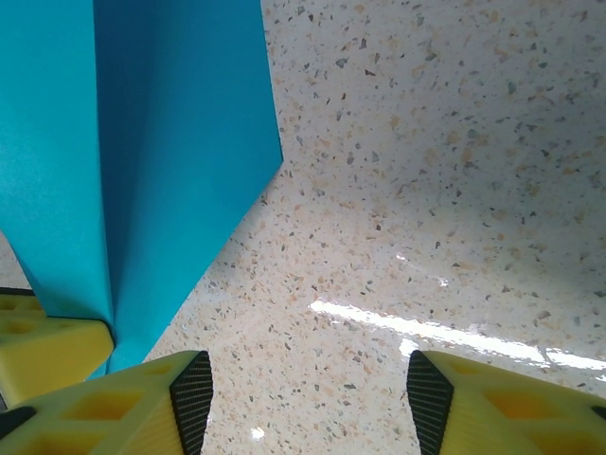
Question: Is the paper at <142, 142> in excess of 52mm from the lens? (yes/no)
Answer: yes

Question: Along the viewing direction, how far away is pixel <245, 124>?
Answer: approximately 148mm

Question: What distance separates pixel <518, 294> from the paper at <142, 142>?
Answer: approximately 135mm

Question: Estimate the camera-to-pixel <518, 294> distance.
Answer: approximately 117mm

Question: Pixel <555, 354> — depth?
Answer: approximately 115mm

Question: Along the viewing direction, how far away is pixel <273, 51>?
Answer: approximately 149mm

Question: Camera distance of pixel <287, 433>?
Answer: approximately 189mm

